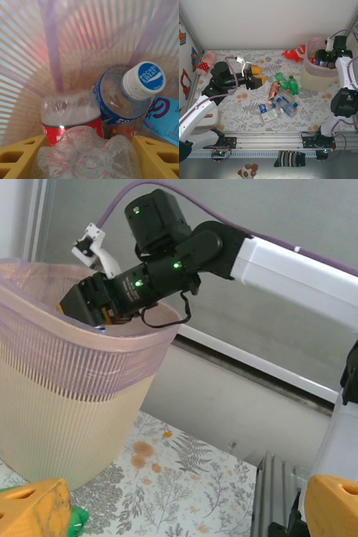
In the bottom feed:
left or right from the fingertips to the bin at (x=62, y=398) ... Left.
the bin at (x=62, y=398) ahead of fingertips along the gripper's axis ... 0.29 meters.
